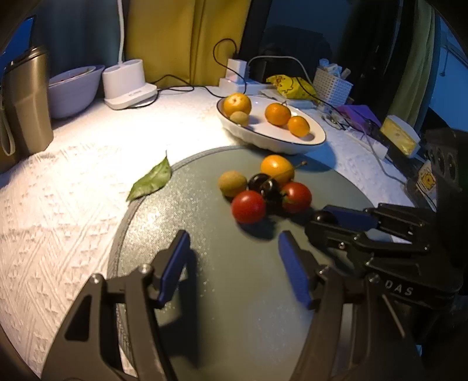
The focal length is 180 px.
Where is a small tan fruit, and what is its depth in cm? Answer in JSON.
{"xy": [232, 183], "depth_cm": 15.3}
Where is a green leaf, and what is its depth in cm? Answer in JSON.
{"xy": [152, 178], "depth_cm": 16.3}
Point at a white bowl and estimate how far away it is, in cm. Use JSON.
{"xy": [316, 137], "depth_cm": 26.2}
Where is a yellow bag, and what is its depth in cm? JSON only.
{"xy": [289, 83], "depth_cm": 36.4}
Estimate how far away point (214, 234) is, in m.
0.139
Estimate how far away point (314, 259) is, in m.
0.083
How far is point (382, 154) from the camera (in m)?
0.308
